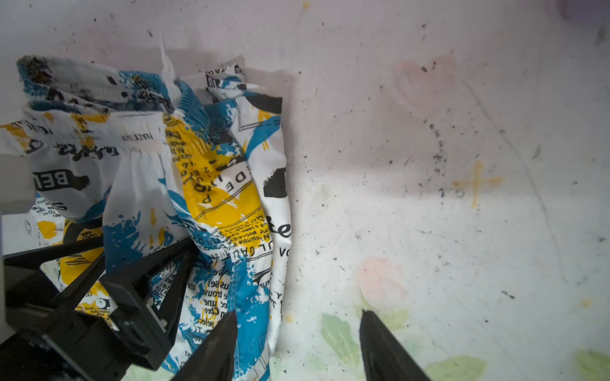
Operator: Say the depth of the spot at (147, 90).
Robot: Seen from the camera, the spot at (147, 90) lies at a depth of 15.7 centimetres.
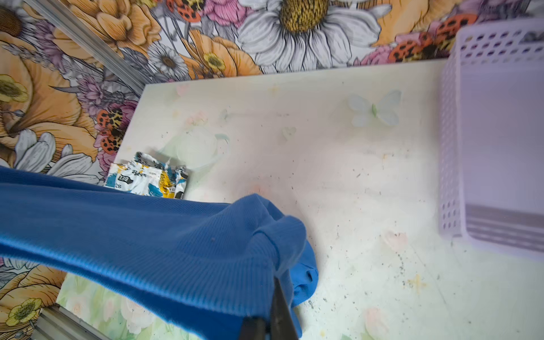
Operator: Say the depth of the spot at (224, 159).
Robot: Seen from the camera, the spot at (224, 159) lies at a depth of 50.0 centimetres.
